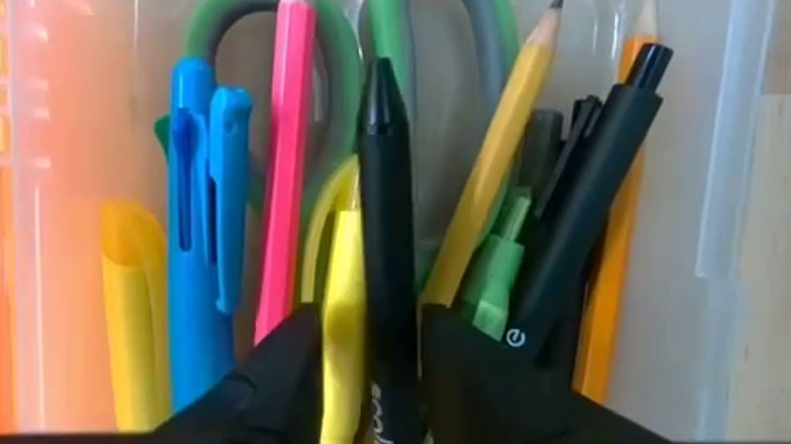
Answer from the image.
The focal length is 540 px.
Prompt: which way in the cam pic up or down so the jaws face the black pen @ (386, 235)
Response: up

